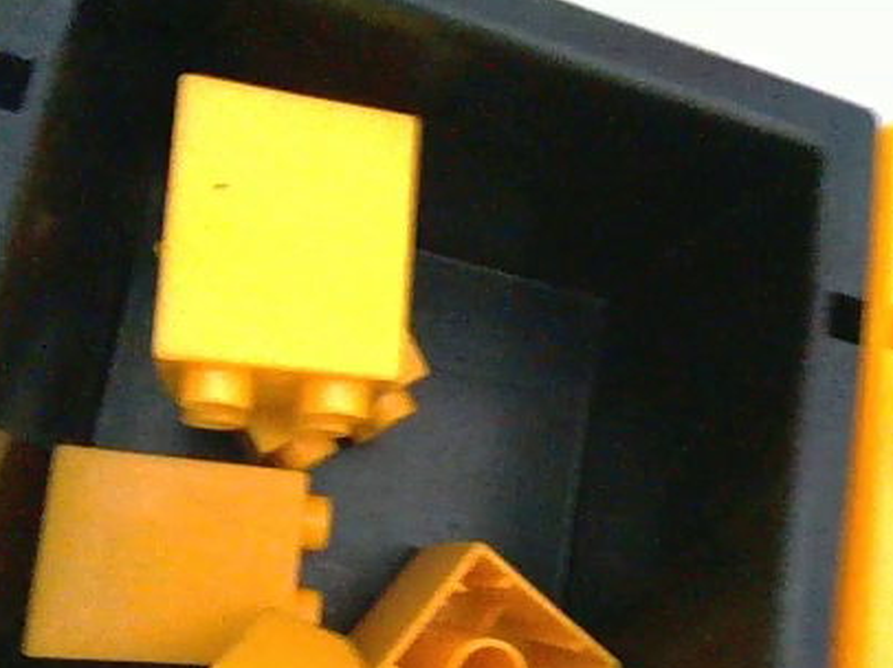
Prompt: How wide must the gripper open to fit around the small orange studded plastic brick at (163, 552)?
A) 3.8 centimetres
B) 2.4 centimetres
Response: A) 3.8 centimetres

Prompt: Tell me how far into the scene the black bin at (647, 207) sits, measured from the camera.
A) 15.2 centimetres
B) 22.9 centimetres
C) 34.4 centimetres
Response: A) 15.2 centimetres

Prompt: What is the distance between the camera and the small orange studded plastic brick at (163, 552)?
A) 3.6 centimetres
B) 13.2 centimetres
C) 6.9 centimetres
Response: B) 13.2 centimetres

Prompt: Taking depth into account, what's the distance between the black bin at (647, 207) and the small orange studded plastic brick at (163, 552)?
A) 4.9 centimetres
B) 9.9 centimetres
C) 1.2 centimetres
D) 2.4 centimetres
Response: B) 9.9 centimetres

